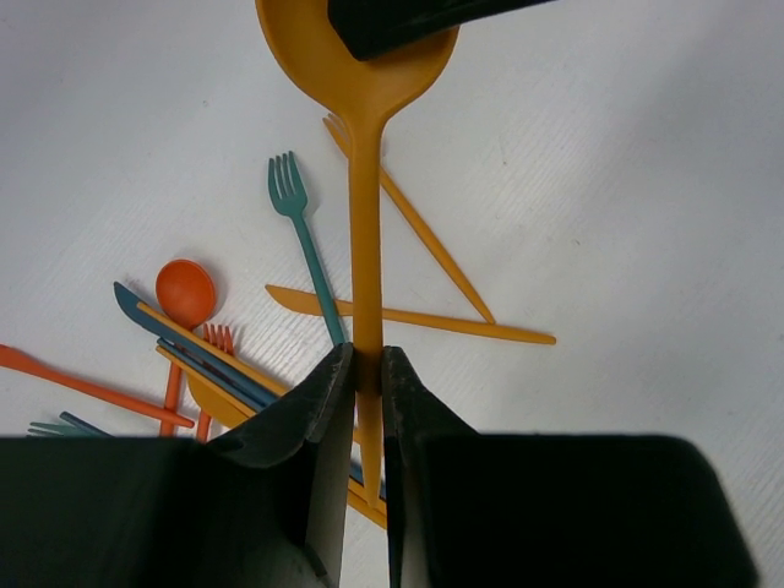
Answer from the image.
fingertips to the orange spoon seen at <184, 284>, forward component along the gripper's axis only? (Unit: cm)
12.3

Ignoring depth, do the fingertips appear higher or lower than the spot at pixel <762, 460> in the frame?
higher

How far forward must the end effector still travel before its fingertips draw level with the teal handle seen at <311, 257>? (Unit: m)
0.138

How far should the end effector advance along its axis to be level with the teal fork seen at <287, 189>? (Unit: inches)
6.8

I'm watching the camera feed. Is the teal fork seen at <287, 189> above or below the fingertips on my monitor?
above

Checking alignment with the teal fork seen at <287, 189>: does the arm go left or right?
left

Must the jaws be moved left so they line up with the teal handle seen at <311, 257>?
yes

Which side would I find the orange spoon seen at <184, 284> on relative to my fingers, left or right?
left

